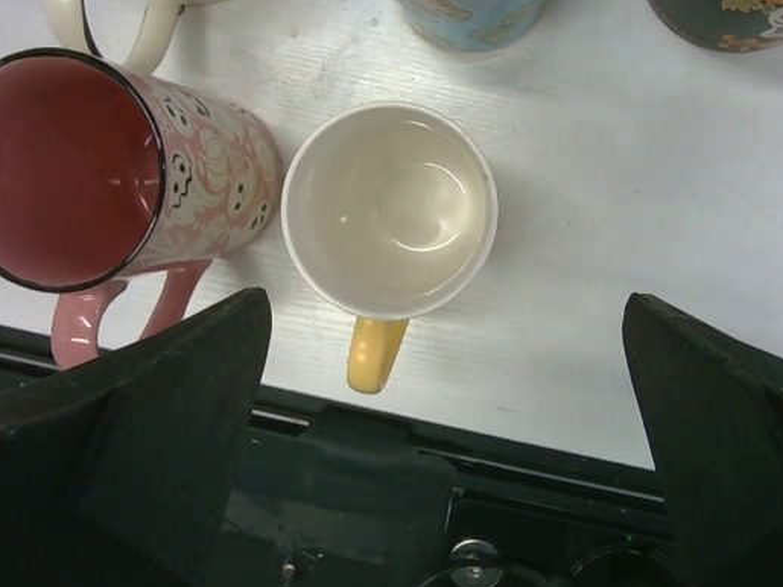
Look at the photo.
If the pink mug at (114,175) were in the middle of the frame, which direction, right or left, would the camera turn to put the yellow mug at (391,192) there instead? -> right
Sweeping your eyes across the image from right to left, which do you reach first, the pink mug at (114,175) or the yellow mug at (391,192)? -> the yellow mug
